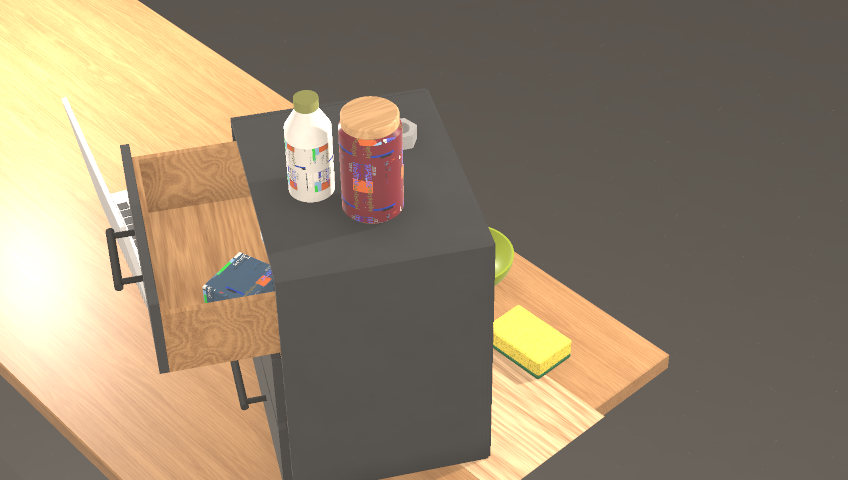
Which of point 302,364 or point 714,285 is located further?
point 714,285

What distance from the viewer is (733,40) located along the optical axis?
14.538ft

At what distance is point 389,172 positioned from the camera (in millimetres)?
1916

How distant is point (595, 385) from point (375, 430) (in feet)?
1.16

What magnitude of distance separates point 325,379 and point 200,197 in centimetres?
33.3

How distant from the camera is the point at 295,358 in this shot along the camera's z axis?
1969 mm

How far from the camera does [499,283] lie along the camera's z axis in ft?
7.98

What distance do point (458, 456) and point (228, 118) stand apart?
856 millimetres

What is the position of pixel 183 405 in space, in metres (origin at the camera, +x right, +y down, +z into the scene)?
(-0.328, 0.226, 2.250)

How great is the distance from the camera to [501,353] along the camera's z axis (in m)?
2.32

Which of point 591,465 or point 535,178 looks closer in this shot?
point 591,465

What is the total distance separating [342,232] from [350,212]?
2.6cm

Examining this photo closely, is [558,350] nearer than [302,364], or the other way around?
[302,364]

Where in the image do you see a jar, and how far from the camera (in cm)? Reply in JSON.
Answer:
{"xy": [371, 159], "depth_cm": 189.5}

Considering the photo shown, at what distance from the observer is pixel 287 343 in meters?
1.95

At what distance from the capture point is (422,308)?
77.48 inches

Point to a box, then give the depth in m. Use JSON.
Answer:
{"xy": [239, 279], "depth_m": 2.026}

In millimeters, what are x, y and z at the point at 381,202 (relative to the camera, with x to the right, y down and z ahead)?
(-50, -44, 1938)

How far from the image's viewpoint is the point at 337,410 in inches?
80.45
